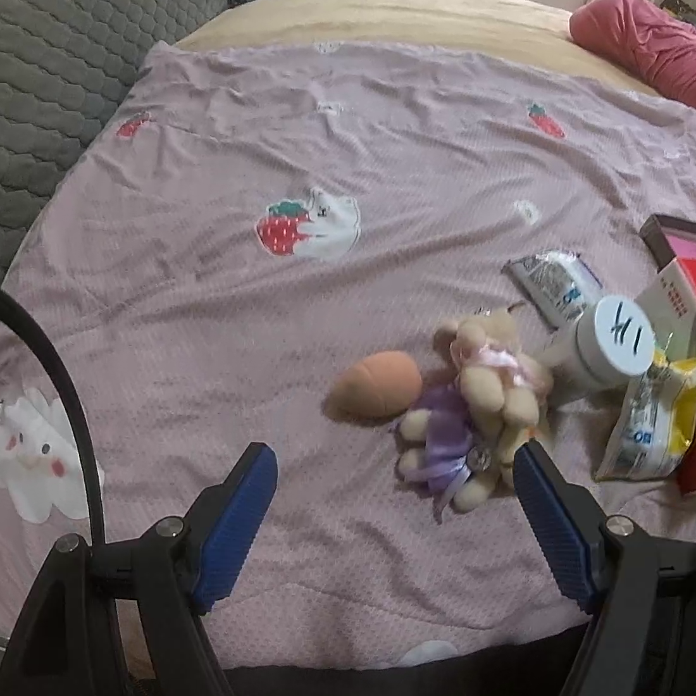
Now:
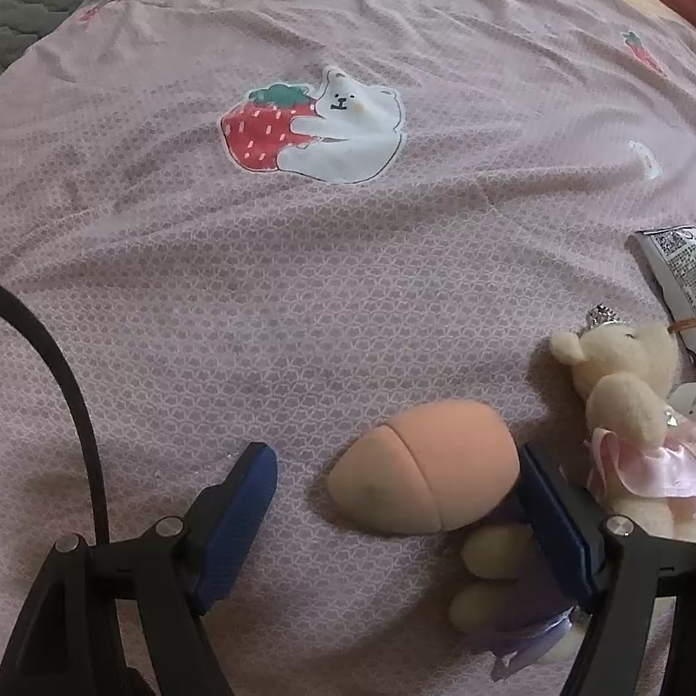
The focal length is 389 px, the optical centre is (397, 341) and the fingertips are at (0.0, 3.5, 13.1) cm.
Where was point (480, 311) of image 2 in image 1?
[404, 316]
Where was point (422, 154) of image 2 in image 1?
[371, 238]
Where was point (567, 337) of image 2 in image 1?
[452, 323]
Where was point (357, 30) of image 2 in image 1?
[327, 154]
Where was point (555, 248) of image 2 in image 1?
[447, 280]
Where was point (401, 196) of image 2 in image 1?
[357, 264]
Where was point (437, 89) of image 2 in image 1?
[379, 194]
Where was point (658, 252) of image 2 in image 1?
[523, 271]
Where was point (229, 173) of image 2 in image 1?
[267, 258]
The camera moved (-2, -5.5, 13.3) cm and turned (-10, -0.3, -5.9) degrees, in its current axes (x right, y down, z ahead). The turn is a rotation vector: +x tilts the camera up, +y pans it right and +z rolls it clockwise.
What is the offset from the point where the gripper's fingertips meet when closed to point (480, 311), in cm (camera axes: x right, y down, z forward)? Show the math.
Match in image 1: (404, 316)
Lens distortion: small
Corrected for the turn = (404, 316) rotated by (10, 0.3, 5.9) degrees = (412, 247)
Parallax in x = 412 − 480 = -68 px
Pixels from centre = 412 − 397 = 15 px
Depth = (focal length × move right − pixels from centre × move ahead) ÷ parallax = (389 × (-2) − 15 × 13.3) ÷ (-68) = (-778 − 199.5) ÷ (-68) = -977.5 ÷ (-68) = 14.4 cm
Right of the camera = (x − centre x) × depth ÷ focal length = (480 − 397) × 14.4 ÷ 389 = 3.1 cm
Down from the camera = (y − centre y) × depth ÷ focal length = (311 − 341) × 14.4 ÷ 389 = -1.1 cm
From the fingertips = (right, down, depth) − fingertips = (3.1, -1.1, 14.4) − (0.0, 3.5, 13.1) = (3.1, -4.6, 1.3) cm
Would closing now pinch that exact spot? no
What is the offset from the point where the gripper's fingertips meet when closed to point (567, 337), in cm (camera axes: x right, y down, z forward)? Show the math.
Match in image 1: (452, 323)
Lens distortion: too large to triangulate
Estimated depth ≈ 13.7 cm
Right of the camera ≈ 6.4 cm
Down from the camera ≈ -0.1 cm
From the fingertips = (right, down, depth) − fingertips = (6.4, -0.1, 13.7) − (0.0, 3.5, 13.1) = (6.4, -3.6, 0.6) cm
Would closing now pinch that exact spot? no
